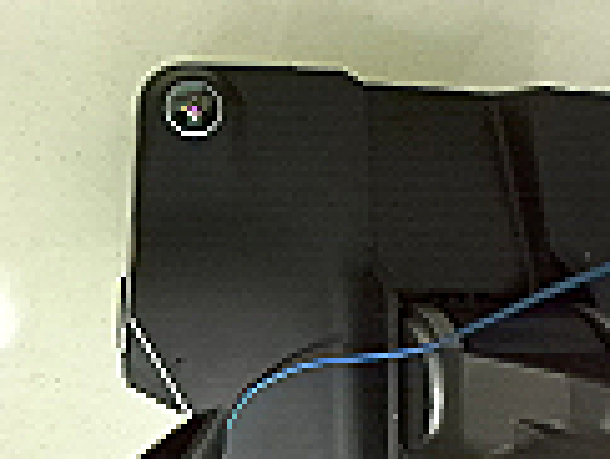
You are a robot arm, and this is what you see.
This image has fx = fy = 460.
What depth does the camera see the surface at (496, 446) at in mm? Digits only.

308

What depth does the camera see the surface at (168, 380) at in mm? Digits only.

389

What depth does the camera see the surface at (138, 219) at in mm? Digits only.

412

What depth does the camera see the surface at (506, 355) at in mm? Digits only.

318

